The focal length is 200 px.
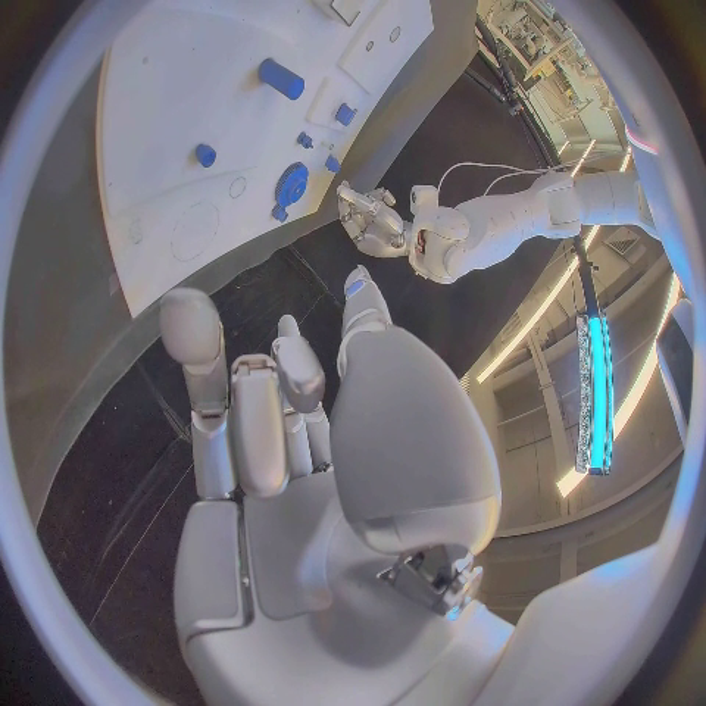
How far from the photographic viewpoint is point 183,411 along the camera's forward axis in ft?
1.773

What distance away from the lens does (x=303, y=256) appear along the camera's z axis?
0.929 metres

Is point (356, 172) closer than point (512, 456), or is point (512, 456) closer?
point (356, 172)

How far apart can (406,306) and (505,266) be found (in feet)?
2.178

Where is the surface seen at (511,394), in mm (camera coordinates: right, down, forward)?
(2506, 516, 2395)

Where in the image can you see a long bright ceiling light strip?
[630, 399]

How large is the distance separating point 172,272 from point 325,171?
30.0 cm

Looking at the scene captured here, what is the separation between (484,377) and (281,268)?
232.4 cm

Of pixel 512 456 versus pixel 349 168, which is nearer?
pixel 349 168

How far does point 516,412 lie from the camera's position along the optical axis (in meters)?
2.228

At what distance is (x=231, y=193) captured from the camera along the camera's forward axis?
175 mm

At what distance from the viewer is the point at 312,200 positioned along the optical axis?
36.6 cm

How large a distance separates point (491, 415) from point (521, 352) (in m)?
0.994

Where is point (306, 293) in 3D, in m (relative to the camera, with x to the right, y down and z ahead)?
(-0.190, -0.224, 0.909)

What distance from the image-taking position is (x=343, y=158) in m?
0.327

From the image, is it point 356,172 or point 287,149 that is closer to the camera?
point 287,149

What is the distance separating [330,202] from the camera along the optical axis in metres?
0.448

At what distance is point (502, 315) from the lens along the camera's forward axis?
3.385 feet
